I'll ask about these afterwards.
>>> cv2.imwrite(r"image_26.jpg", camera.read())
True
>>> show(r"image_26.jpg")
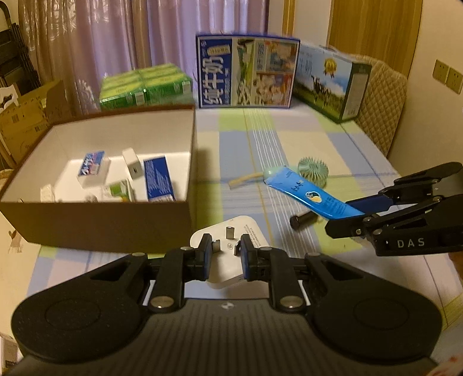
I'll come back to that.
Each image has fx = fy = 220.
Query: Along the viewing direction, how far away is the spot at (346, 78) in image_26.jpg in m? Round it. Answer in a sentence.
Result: The spot at (346, 78) in image_26.jpg lies at roughly 0.50 metres from the camera.
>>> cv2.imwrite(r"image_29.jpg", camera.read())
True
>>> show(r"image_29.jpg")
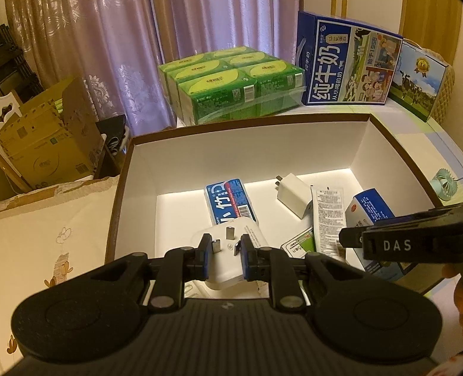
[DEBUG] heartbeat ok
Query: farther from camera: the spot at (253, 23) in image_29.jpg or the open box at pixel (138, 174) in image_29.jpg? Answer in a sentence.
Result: Seen from the camera, of the spot at (253, 23) in image_29.jpg and the open box at pixel (138, 174) in image_29.jpg the further one is the spot at (253, 23) in image_29.jpg.
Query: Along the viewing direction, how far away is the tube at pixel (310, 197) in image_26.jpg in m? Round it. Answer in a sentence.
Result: The depth of the tube at pixel (310, 197) in image_26.jpg is 0.22 metres.
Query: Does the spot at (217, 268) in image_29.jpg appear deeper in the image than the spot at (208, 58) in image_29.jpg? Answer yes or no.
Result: No.
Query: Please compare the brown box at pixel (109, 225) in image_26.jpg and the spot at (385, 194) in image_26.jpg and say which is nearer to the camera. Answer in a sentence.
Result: Comparing how far the brown box at pixel (109, 225) in image_26.jpg and the spot at (385, 194) in image_26.jpg are from the camera, the nearer is the spot at (385, 194) in image_26.jpg.
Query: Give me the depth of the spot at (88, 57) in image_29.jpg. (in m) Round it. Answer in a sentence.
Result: The spot at (88, 57) in image_29.jpg appears at a camera distance of 1.00 metres.
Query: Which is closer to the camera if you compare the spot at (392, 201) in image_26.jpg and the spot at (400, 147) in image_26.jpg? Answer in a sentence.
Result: In the depth comparison of the spot at (392, 201) in image_26.jpg and the spot at (400, 147) in image_26.jpg, the closer one is the spot at (392, 201) in image_26.jpg.
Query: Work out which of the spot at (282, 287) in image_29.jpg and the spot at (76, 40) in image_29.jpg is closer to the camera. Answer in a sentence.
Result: Looking at the spot at (282, 287) in image_29.jpg and the spot at (76, 40) in image_29.jpg, the camera sits closer to the spot at (282, 287) in image_29.jpg.
